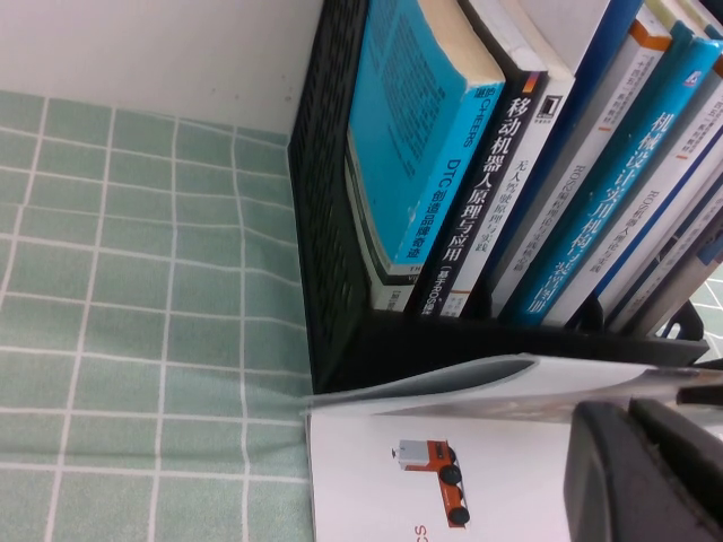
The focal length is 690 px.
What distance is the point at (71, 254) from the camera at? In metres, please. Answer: Roughly 0.469m.
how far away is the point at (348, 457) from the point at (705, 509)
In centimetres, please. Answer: Roughly 35.7cm.
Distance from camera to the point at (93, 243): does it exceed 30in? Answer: Nope.
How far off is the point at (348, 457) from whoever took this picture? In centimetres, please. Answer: Roughly 42.7cm.
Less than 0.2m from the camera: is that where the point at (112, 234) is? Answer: Nope.
